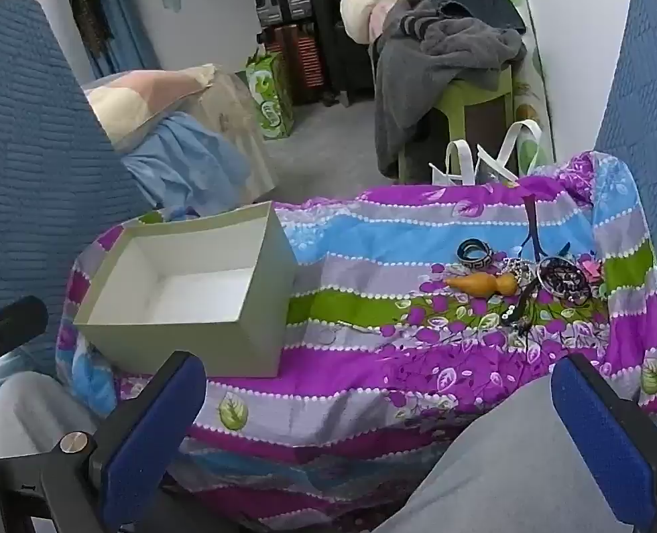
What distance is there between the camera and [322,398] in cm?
41.2

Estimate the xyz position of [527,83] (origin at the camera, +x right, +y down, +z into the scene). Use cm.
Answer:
(50.2, -46.7, 88.8)

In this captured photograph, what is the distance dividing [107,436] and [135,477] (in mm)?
11

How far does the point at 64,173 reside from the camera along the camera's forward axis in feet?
1.641

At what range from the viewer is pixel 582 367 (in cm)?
9.1

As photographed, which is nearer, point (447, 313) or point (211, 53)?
point (447, 313)

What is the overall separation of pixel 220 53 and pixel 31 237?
7.777ft

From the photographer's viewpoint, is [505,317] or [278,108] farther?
[278,108]

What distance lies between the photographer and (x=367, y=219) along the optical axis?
1.894 ft

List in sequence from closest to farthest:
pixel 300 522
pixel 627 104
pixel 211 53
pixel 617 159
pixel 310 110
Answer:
pixel 627 104
pixel 617 159
pixel 300 522
pixel 310 110
pixel 211 53

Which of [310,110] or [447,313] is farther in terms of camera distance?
[310,110]

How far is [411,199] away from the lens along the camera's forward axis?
0.601 m

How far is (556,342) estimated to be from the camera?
398mm

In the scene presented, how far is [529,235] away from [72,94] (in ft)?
2.323

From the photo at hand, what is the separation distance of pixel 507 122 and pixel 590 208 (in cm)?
56.3

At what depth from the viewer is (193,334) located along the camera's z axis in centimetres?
39.9

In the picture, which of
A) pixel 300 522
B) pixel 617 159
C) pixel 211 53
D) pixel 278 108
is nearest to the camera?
pixel 617 159

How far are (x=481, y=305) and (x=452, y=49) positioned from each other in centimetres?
61.1

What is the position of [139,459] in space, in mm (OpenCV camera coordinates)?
(-43, 43, 78)

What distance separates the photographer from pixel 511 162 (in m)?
0.856

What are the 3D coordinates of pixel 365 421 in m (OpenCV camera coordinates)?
(0.036, 0.162, 0.407)

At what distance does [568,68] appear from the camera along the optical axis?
2.349 ft

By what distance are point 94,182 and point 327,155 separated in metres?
1.119
